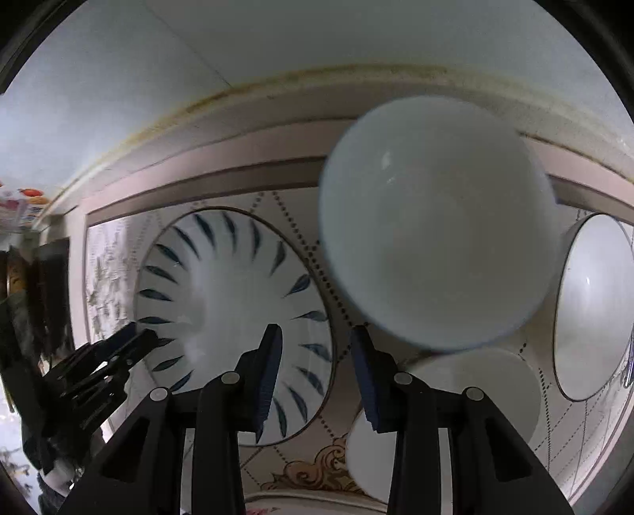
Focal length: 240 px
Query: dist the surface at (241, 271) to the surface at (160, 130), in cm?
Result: approximately 14.1 cm
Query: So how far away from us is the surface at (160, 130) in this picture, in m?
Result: approximately 0.149 m
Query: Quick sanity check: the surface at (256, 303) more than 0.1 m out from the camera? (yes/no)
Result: yes
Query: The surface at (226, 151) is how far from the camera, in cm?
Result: approximately 17.3 cm
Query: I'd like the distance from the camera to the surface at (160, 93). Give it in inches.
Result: approximately 4.1 in
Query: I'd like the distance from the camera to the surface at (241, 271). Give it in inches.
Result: approximately 6.9 in
